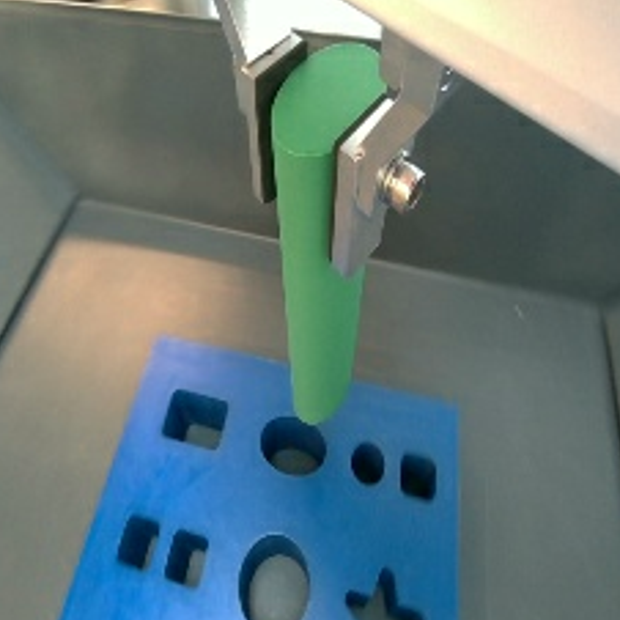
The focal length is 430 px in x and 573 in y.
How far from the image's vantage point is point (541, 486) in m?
0.336

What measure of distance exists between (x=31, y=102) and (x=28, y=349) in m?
0.182

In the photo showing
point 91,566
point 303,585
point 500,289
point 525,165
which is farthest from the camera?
point 500,289

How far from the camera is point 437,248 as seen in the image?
0.407m

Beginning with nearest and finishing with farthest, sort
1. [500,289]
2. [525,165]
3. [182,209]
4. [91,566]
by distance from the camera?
[91,566] < [525,165] < [500,289] < [182,209]

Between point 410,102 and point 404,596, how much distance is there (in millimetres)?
228

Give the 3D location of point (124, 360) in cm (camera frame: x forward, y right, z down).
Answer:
(37.7, -16.6, 3.4)

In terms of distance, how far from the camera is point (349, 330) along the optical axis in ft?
0.611

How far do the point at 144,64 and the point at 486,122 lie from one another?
285 mm

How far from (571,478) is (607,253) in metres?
0.147

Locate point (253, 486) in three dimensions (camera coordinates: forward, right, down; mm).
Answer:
(283, -37, 88)

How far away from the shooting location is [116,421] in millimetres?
354

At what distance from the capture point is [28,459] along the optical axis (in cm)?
33.9

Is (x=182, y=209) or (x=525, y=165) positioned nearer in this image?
(x=525, y=165)

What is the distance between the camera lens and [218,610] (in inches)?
9.95

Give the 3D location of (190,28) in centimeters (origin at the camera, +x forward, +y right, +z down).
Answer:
(32.9, -9.4, -16.7)

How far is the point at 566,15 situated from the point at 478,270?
14.60 inches

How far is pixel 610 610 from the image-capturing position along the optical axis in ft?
0.990

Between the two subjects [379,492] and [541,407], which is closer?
[379,492]

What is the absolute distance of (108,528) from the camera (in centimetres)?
27.1

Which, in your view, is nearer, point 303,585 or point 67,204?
point 303,585

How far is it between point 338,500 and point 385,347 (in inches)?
5.30

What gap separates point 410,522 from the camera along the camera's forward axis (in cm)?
27.5
